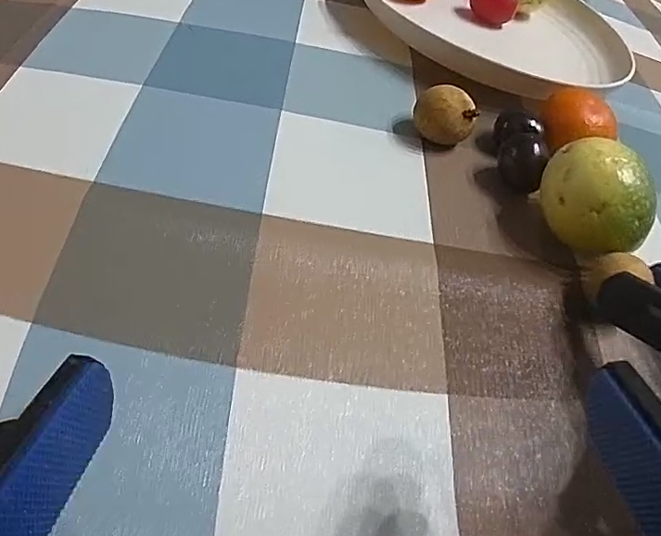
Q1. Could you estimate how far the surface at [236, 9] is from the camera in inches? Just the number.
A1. 13.3

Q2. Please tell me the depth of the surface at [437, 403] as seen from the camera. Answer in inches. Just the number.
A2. 7.7

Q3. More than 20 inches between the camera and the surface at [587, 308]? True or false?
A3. False.

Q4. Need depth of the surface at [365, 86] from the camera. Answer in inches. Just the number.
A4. 12.1

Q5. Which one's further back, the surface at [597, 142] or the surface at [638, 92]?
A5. surface at [638, 92]

